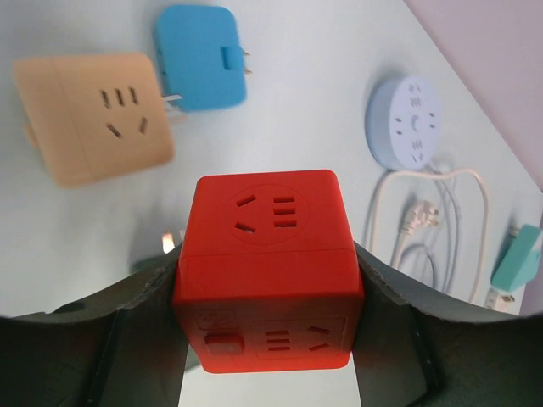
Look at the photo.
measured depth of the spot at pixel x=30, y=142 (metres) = 0.176
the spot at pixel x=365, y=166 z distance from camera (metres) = 0.349
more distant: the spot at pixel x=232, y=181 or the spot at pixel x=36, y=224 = spot at pixel x=36, y=224
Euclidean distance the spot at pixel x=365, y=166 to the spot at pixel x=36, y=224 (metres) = 0.288
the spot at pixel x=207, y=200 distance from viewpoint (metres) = 0.123
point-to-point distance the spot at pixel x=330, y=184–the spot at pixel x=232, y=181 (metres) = 0.038
